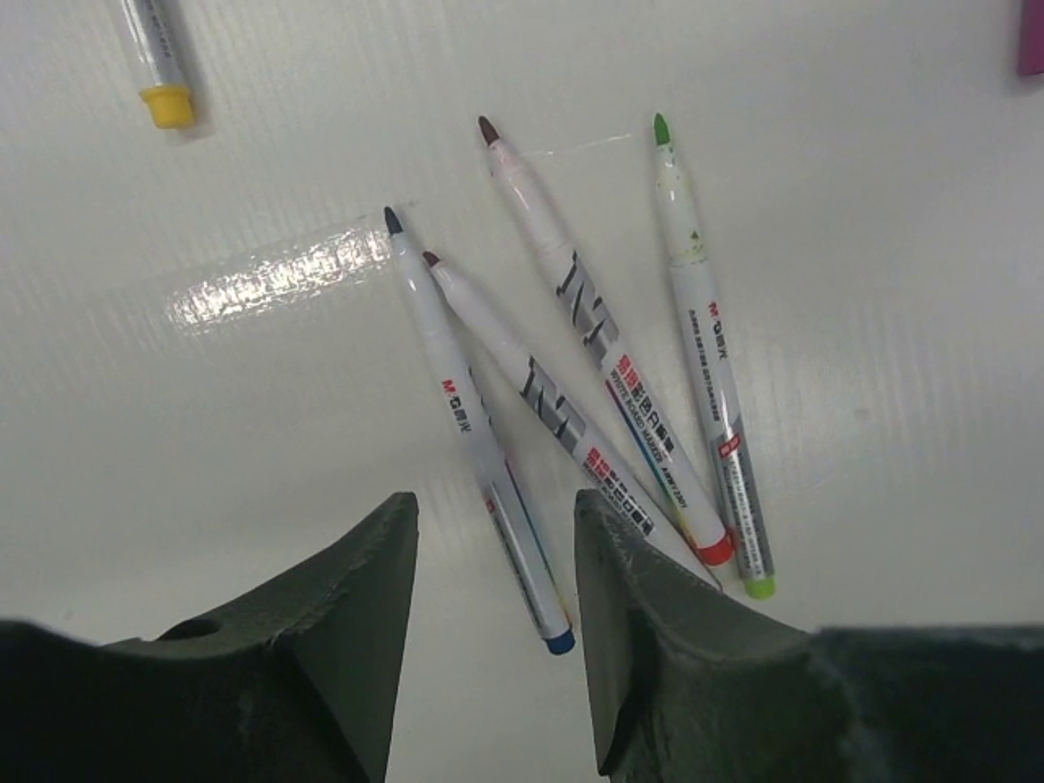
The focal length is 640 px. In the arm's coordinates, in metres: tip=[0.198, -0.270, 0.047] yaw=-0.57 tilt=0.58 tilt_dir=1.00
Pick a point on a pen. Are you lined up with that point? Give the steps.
Pen: pixel (697, 305)
Where the gripper would land: (499, 460)
Gap right in the image ≈ 0.049 m
Gap up in the image ≈ 0.043 m
Image right, in the arm's axes = (cos(yaw), sin(yaw)) = (cos(-0.57), sin(-0.57)) = (0.842, -0.540)
Image up, in the arm's axes = (-sin(yaw), cos(yaw)) = (0.540, 0.842)
Move = gap right × image right + gap up × image up = 0.049 × (0.842, -0.540) + 0.043 × (0.540, 0.842) = (0.064, 0.010) m
Target = tip + move = (0.198, -0.270) + (0.064, 0.010) = (0.262, -0.260) m
Distance to move = √(0.064² + 0.010²) = 0.065 m
Lined up (within 0.02 m)? 0.065 ≥ 0.02, so no
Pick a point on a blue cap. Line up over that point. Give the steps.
Blue cap: pixel (560, 645)
Where the gripper would land: (499, 460)
Gap right in the image ≈ 0.018 m
Gap up in the image ≈ -0.059 m
Image right, in the arm's axes = (cos(yaw), sin(yaw)) = (cos(-0.57), sin(-0.57)) = (0.842, -0.540)
Image up, in the arm's axes = (-sin(yaw), cos(yaw)) = (0.540, 0.842)
Move = gap right × image right + gap up × image up = 0.018 × (0.842, -0.540) + (-0.059) × (0.540, 0.842) = (-0.017, -0.059) m
Target = tip + move = (0.198, -0.270) + (-0.017, -0.059) = (0.181, -0.329) m
Distance to move = √((-0.017)² + (-0.059)²) = 0.061 m
Already lined up (within 0.02 m)? 0.061 ≥ 0.02, so no
